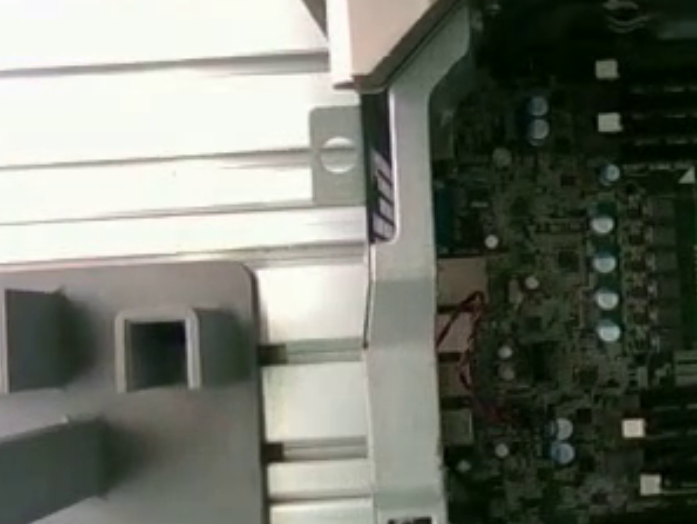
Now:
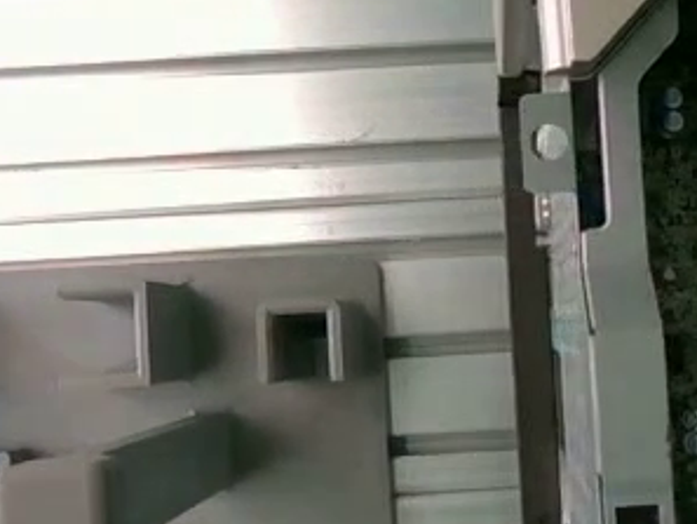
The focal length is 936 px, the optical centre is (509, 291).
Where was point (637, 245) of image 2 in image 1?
[422, 259]
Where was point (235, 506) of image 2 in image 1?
[106, 513]
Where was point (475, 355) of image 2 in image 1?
[348, 363]
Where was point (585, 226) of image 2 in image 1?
[374, 240]
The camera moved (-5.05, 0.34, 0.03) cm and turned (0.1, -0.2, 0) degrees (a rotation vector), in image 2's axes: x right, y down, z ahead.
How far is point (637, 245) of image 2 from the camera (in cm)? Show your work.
Match in image 1: (422, 259)
Lens distortion: small
With the camera's turn undone = (422, 259) rotated by (-0.1, 0.2, 0) degrees = (425, 261)
Parallax in x = 425 − 637 = -212 px
Pixels from centre = 425 − 509 = -84 px
Depth = (focal length × move right − pixels from centre × move ahead) ÷ parallax = (936 × (-5.05) − (-84) × 0.03) ÷ (-212) = (-4726.8 − (-2.52)) ÷ (-212) = -4724.28 ÷ (-212) = 22.3 cm
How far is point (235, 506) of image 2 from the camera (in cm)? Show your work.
Match in image 1: (106, 513)
Lens distortion: small
With the camera's turn undone = (106, 513) rotated by (-0.1, 0.2, 0) degrees = (110, 514)
Parallax in x = 110 − 235 = -125 px
Pixels from centre = 110 − 509 = -399 px
Depth = (focal length × move right − pixels from centre × move ahead) ÷ parallax = (936 × (-5.05) − (-399) × 0.03) ÷ (-125) = (-4726.8 − (-11.97)) ÷ (-125) = -4714.83 ÷ (-125) = 37.7 cm
